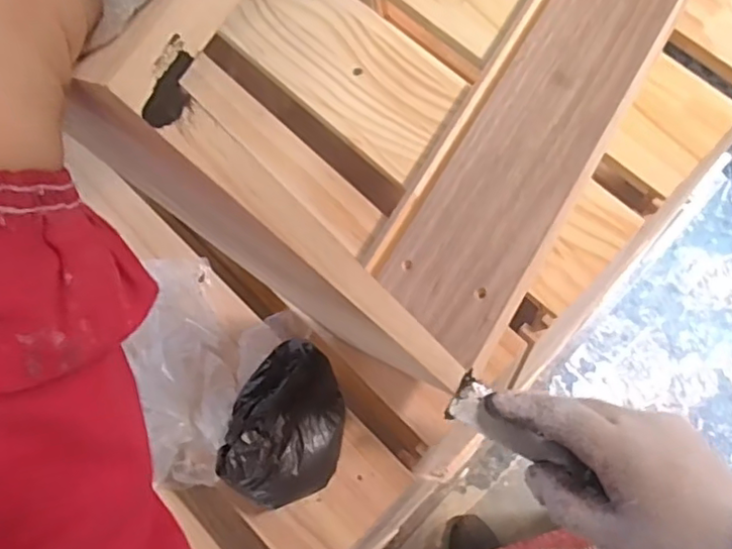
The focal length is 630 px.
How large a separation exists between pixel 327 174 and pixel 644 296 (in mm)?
1131

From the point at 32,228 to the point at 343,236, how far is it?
0.991 feet

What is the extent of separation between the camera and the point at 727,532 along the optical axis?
0.934 feet

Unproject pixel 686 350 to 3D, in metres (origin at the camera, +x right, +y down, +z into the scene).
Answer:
(0.720, 0.171, 1.346)

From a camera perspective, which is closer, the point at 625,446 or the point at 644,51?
the point at 625,446

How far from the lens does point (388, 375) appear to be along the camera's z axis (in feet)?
1.37

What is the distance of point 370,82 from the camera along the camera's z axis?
50.0 centimetres

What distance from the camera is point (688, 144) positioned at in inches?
17.50

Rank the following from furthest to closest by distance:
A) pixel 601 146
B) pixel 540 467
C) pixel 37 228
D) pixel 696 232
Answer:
pixel 696 232
pixel 601 146
pixel 540 467
pixel 37 228

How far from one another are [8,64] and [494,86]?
0.36 meters

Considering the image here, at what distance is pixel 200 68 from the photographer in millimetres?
521

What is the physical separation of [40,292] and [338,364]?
0.959ft

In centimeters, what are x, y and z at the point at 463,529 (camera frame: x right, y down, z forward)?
(20.1, 52.0, 124.6)

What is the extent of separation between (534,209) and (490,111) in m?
0.10

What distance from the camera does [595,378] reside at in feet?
4.34

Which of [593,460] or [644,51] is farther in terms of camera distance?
[644,51]

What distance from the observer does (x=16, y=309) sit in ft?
0.50

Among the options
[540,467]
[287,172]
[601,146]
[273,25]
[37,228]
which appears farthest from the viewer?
[273,25]

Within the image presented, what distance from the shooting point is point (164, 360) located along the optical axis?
1.299ft

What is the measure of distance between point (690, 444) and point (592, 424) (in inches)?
2.27

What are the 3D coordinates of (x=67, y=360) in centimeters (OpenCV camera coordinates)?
(-7.4, 2.2, 16.3)

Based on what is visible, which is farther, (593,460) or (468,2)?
(468,2)

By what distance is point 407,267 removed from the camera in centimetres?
41.4
